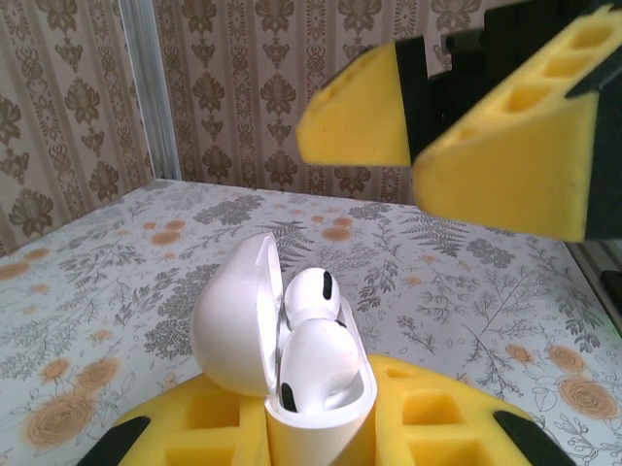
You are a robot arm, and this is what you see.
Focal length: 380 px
distance from camera to the charging case at pixel <316, 408> (mm)? Answer: 67 mm
Measure how far the charging case at pixel <316, 408> and point <302, 355> are from each other. I need it in mm. Answer: 9 mm
Which is closer to where the photo was taken from, point <279, 149> or point <188, 341>? Answer: point <188, 341>
Length of the straight line joining point <356, 98> and point <188, 341> (mm)? Answer: 278 mm
camera to point <302, 355> distance pls
I need it in mm. Answer: 68 mm
Estimate the camera's range to point <356, 98>. I need it in mm. Answer: 165 mm
How much is the distance from point <279, 149> to point <311, 353> (mm)? Answer: 681 mm
